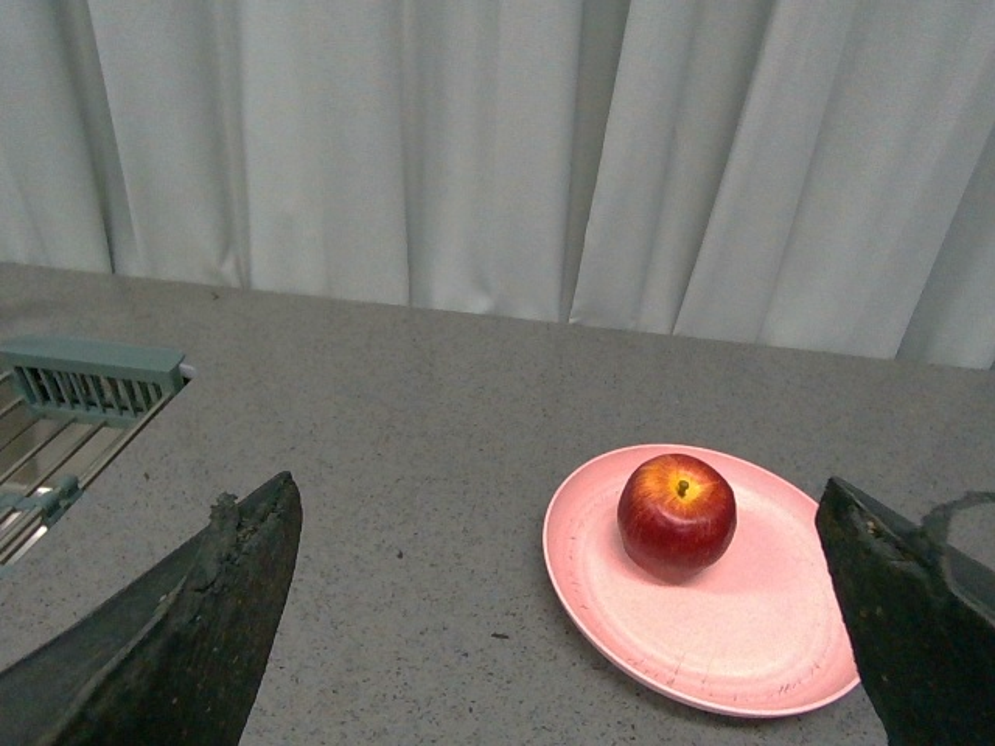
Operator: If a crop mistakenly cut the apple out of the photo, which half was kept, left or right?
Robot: Left
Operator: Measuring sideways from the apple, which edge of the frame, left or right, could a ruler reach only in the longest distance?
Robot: Left
